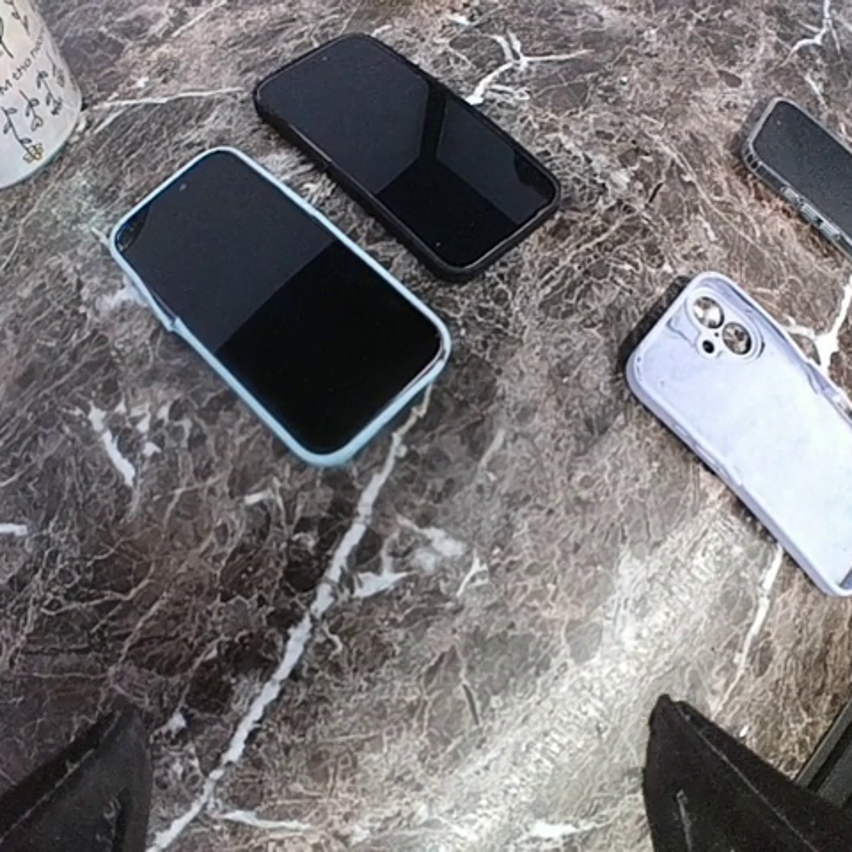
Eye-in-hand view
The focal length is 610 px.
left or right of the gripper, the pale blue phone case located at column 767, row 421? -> Right
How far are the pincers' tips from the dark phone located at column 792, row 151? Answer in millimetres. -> About 350 mm
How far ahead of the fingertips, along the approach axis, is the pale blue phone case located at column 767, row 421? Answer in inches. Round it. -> About 6 in
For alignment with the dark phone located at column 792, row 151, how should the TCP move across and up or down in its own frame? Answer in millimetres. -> 223 mm to the right, 121 mm up
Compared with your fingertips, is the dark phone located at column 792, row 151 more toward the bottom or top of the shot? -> Top
